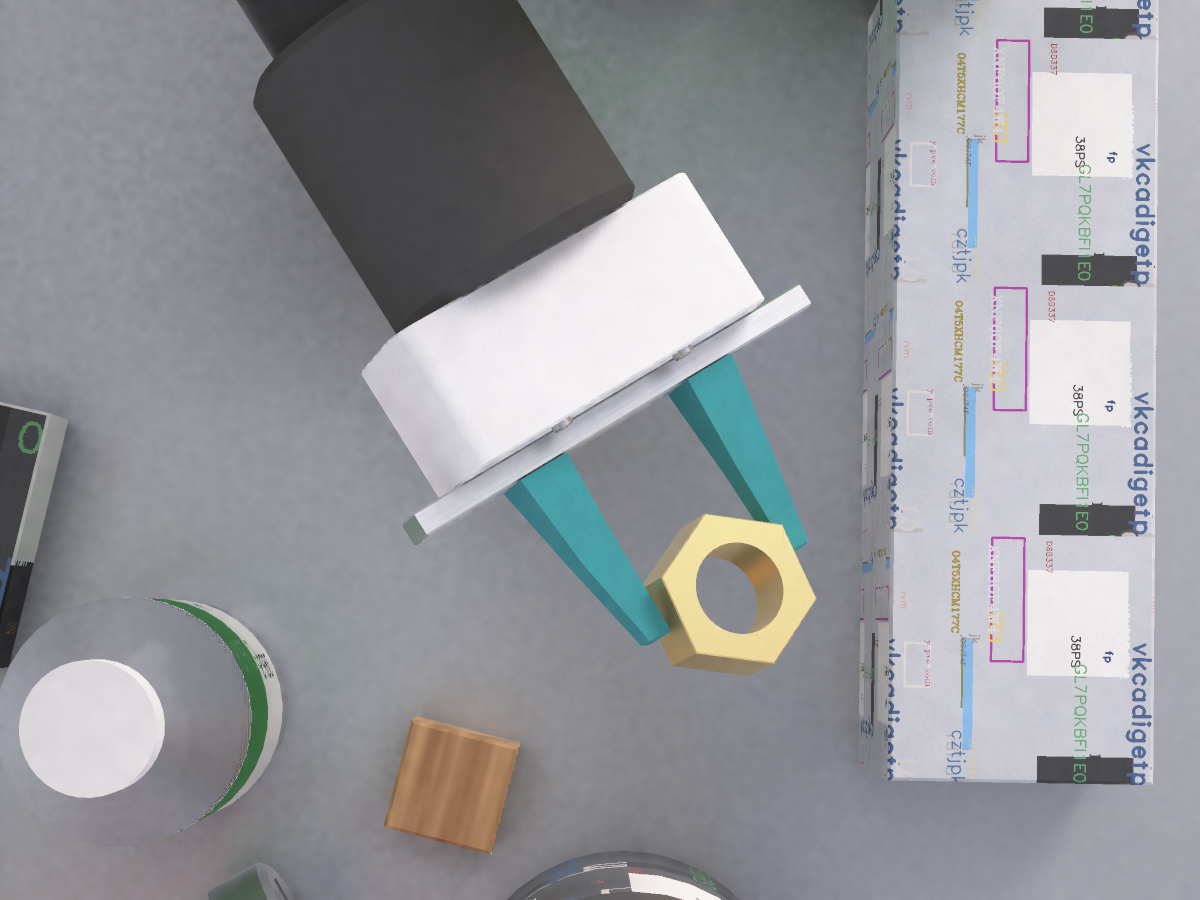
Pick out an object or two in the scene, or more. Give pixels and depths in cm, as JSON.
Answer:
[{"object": "box", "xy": [1009, 392], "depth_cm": 71.0}, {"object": "cube", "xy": [452, 785], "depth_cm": 75.0}]

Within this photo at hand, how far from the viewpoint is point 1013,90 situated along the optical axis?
714mm

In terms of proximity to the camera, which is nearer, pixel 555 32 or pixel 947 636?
pixel 947 636

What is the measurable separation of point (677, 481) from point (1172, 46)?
180mm

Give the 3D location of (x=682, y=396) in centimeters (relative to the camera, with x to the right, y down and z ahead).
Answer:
(1.9, -1.2, 66.5)

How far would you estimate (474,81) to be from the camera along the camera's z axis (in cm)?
63.2

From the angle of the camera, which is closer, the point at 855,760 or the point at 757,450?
the point at 757,450

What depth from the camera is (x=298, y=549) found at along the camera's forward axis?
78.2 cm

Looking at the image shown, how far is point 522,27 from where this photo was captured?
0.65m

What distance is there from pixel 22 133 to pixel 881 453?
25.0cm

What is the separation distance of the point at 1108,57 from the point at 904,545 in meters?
0.13

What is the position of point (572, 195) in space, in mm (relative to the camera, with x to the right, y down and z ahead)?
(-6, -56, 634)

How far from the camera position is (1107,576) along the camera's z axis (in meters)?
0.71

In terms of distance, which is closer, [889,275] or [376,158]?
[376,158]

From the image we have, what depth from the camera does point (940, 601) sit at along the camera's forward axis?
707 mm

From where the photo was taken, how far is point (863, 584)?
0.77 m

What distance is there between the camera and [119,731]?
634 mm
